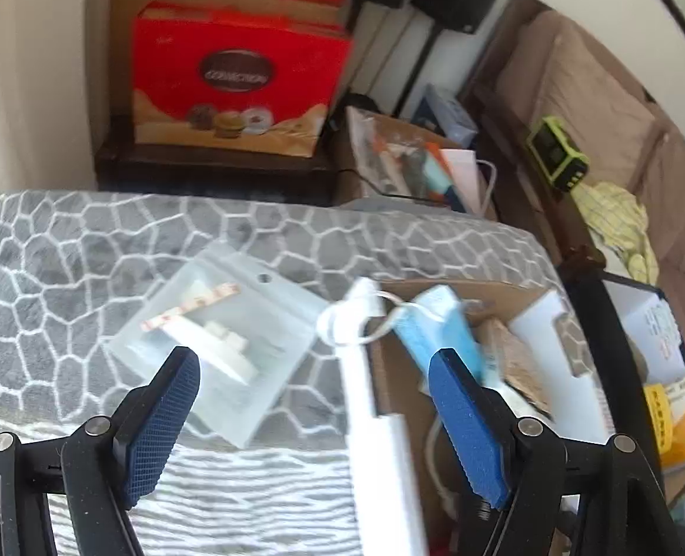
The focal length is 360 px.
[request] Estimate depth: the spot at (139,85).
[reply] 43.0 cm.
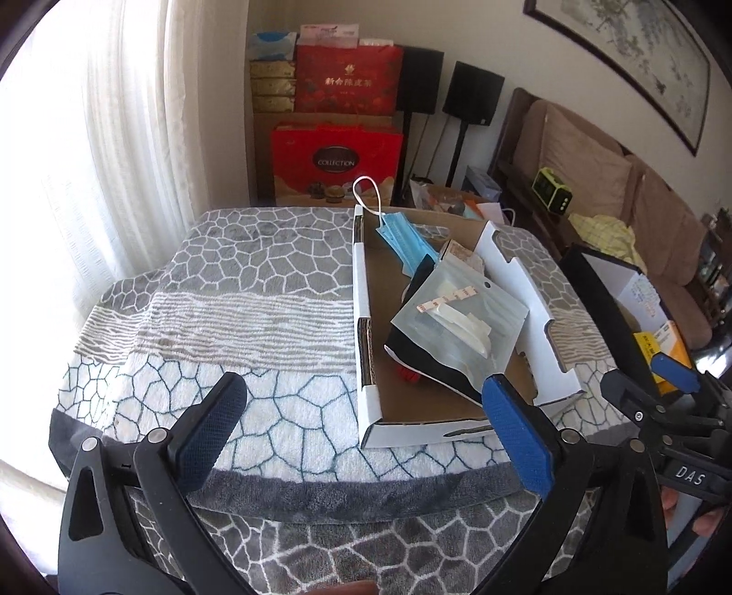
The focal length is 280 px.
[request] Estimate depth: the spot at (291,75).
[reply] 56.1 cm.
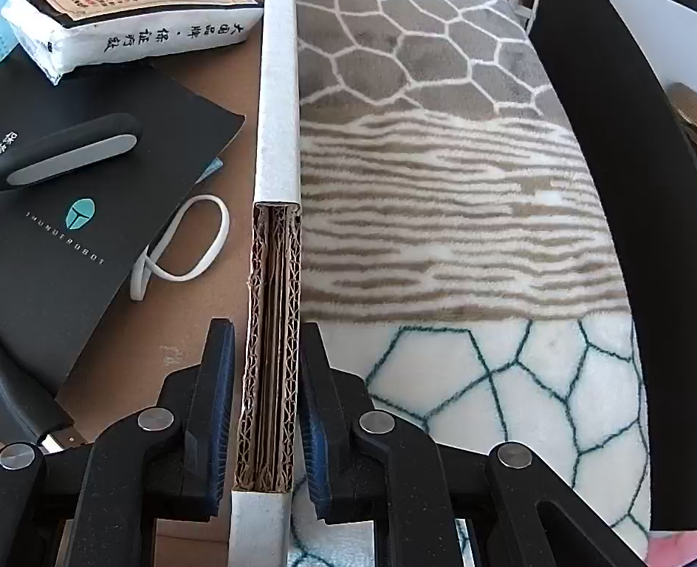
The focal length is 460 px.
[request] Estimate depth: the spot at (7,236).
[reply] 10.9 cm.
